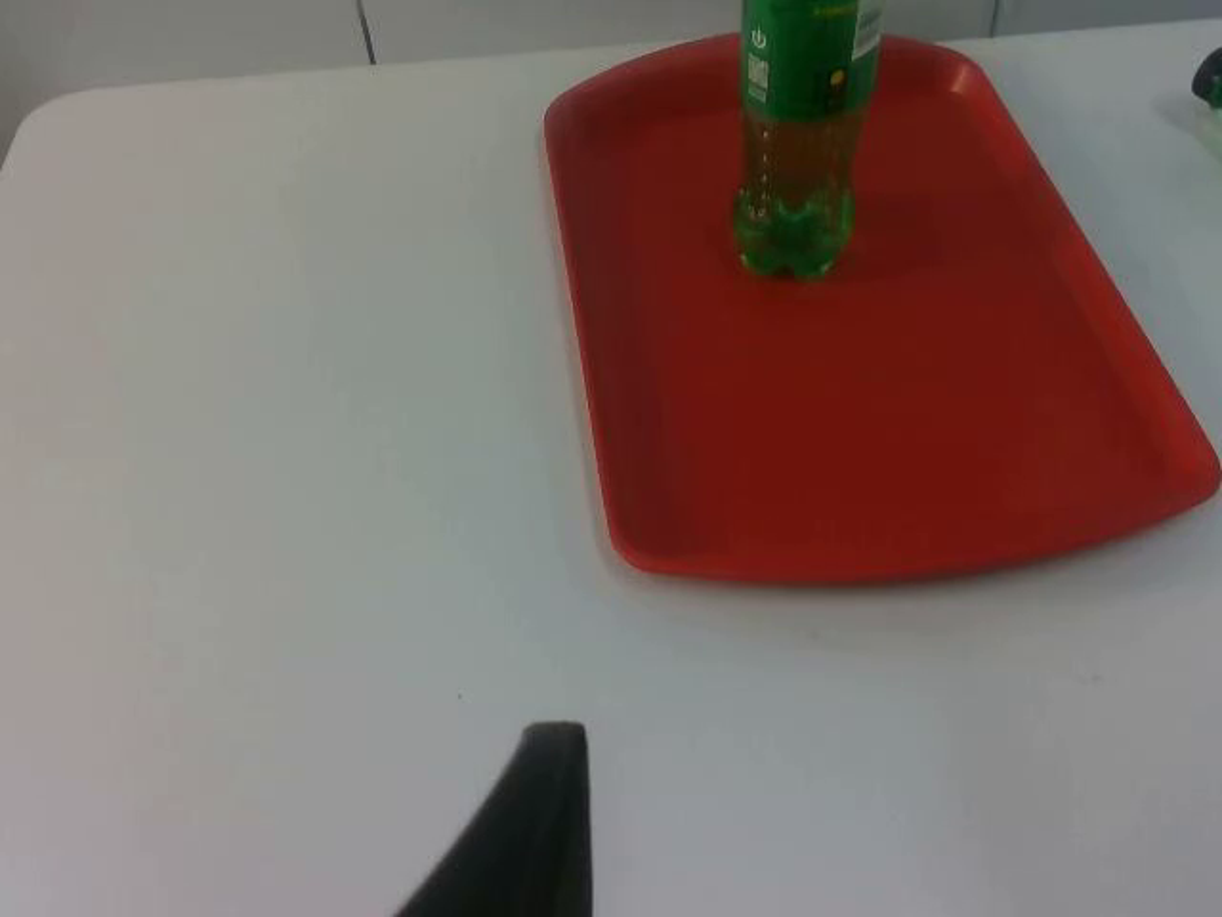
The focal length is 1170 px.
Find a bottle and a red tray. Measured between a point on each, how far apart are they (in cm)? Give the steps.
Bottle: at (808, 48), depth ≈ 48.4 cm
Red tray: at (957, 405), depth ≈ 52.8 cm
Gap in the image plane ≈ 16.2 cm
Depth gap = 52.8 − 48.4 = 4.4 cm
Total distance = √(gap in the image plane² + depth gap²) = √(16.2² + 4.4²) = 16.8 cm
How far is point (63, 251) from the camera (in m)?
0.62
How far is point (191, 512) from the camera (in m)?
0.51
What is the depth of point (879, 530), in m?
0.48
